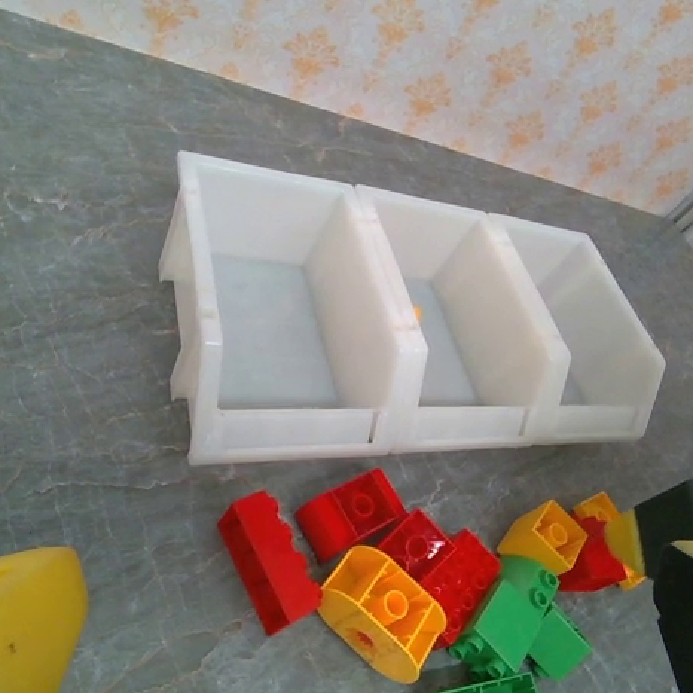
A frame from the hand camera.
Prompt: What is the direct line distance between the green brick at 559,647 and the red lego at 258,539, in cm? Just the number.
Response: 18.7

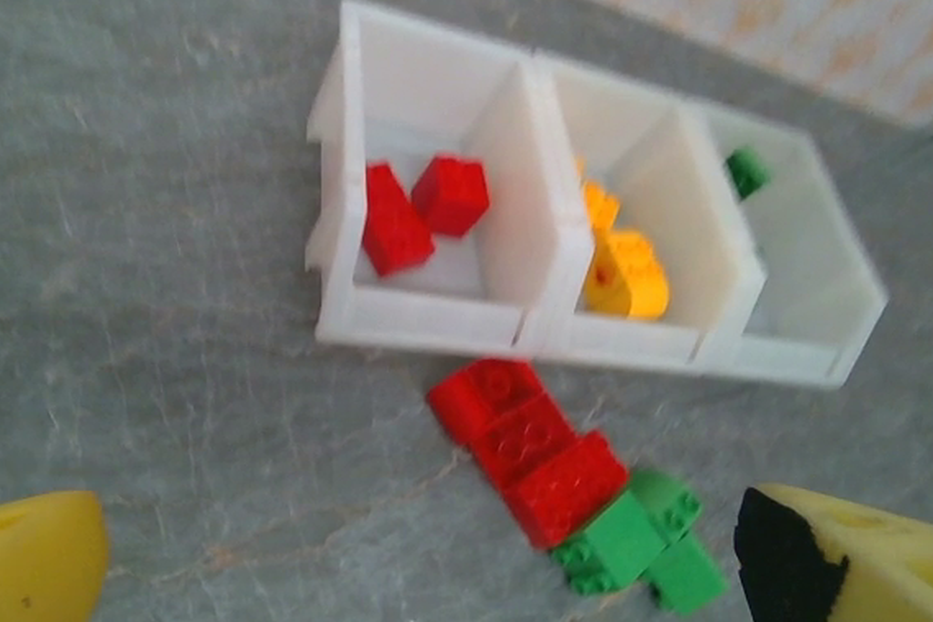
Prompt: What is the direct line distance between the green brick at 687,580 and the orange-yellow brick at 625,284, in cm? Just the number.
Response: 16.1

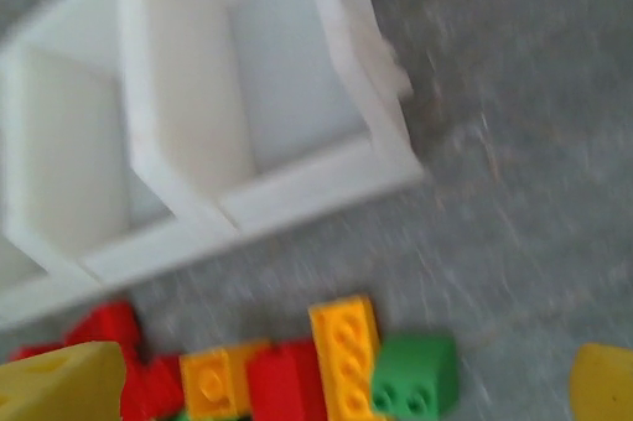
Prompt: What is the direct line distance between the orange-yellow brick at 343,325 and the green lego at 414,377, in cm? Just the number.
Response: 4.7

